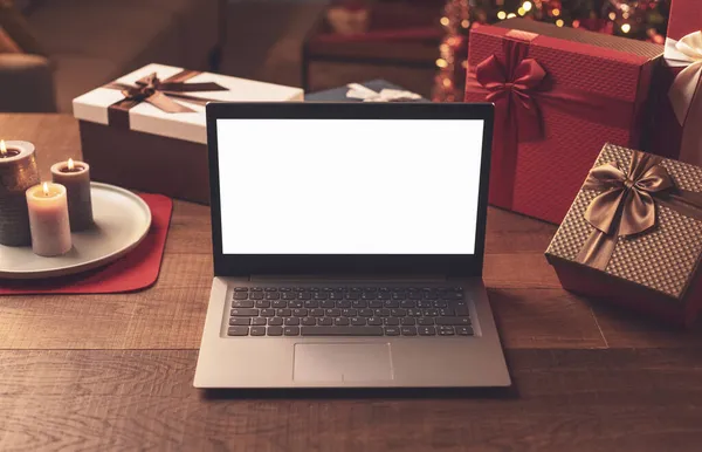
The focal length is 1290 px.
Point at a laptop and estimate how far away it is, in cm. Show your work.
Position in the image: (349, 246)
Edges: (344, 103), (356, 387)
Size in pixels = √((356 - 344)² + (387 - 103)²) = 284 px
True size ≈ 32.7 cm
Distance = focal length · true size / size in pixels = 1290 · 32.7 / 284 = 148.5 cm
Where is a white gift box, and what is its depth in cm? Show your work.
Position in the image: (159, 132)
Edges: (84, 153), (302, 93)
Size in pixels = √((302 - 84)² + (153 - 93)²) = 226 px
True size ≈ 31.0 cm
Distance = focal length · true size / size in pixels = 1290 · 31.0 / 226 = 176.9 cm
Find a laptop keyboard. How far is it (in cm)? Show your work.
Position in the image: (349, 310)
Edges: (229, 310), (468, 310)
Size in pixels = 468 - 229 = 239 px
True size ≈ 27.3 cm
Distance = focal length · true size / size in pixels = 1290 · 27.3 / 239 = 147.4 cm
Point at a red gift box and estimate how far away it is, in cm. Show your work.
Position in the image: (556, 105)
Edges: (509, 209), (589, 33)
Size in pixels = √((589 - 509)² + (209 - 33)²) = 193 px
True size ≈ 24.7 cm
Distance = focal length · true size / size in pixels = 1290 · 24.7 / 193 = 165.1 cm
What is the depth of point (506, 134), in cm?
170.6
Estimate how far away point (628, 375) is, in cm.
142.0
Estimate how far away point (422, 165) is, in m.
1.50
